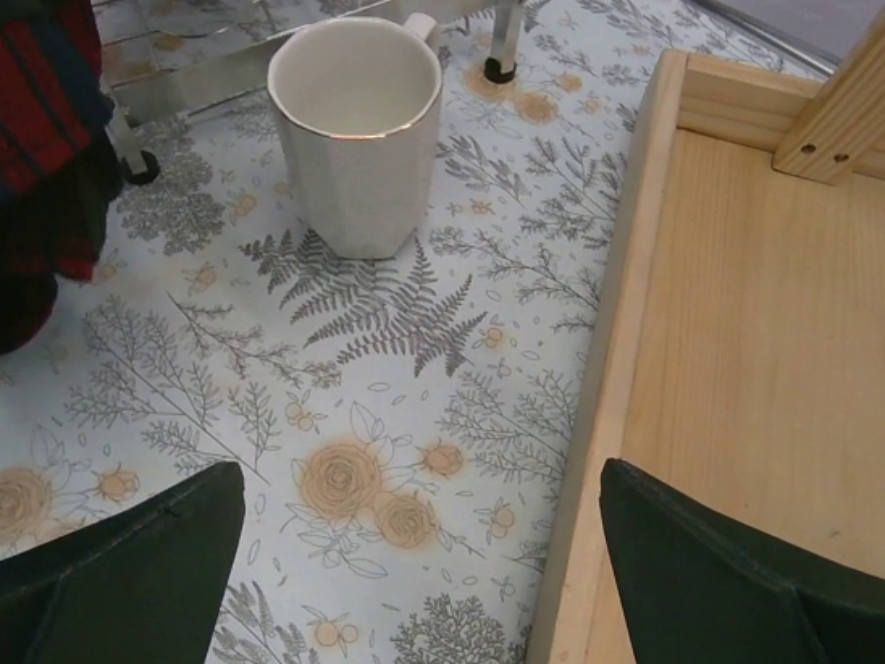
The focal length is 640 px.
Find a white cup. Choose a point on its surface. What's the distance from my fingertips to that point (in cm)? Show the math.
Where the fingertips would meet: pixel (421, 476), depth ≈ 14.9 cm
White cup: pixel (352, 81), depth ≈ 33.0 cm
Ahead = object depth − fingertip depth = 33.0 − 14.9 = 18.1 cm
Right of the fingertips ≈ -3.7 cm
Down from the fingertips ≈ -18.3 cm
Distance = √(ahead² + right² + down²) = √(18.1² + (-3.7)² + (-18.3)²) = 26.0 cm
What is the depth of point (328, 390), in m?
0.358
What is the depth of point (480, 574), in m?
0.322
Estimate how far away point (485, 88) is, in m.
0.458
